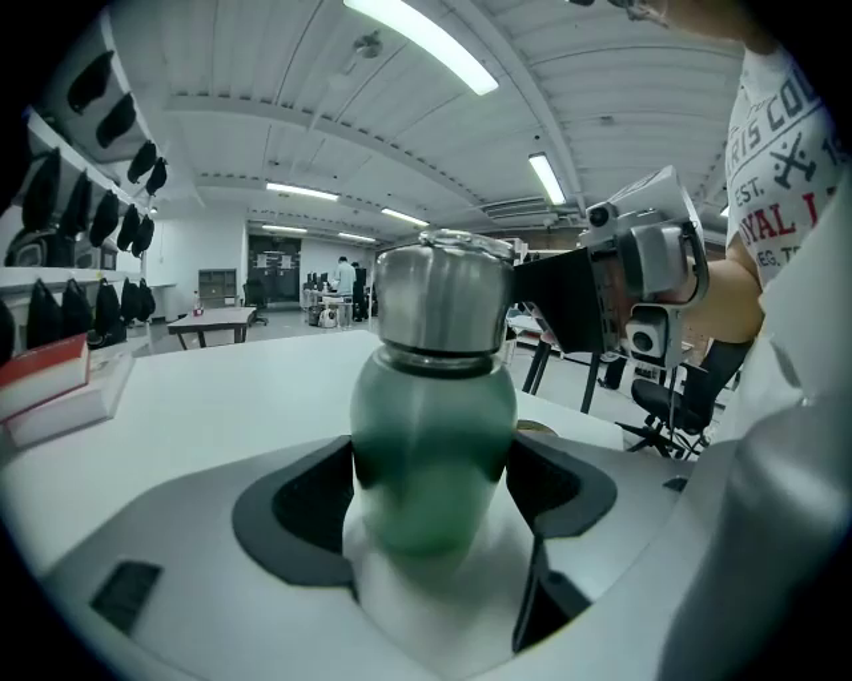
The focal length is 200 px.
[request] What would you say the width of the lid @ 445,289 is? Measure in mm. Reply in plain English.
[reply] For the lid @ 445,289, the width is 53mm.
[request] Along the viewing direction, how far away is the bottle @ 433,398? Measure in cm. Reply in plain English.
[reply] From the viewpoint of this photo, the bottle @ 433,398 is 7.2cm away.
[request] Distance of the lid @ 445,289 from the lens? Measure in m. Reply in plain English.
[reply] From the lens, the lid @ 445,289 is about 0.066m away.
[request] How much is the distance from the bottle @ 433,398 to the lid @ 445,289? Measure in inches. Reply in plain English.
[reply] The segment joining the bottle @ 433,398 and the lid @ 445,289 has a length of 1.5in.
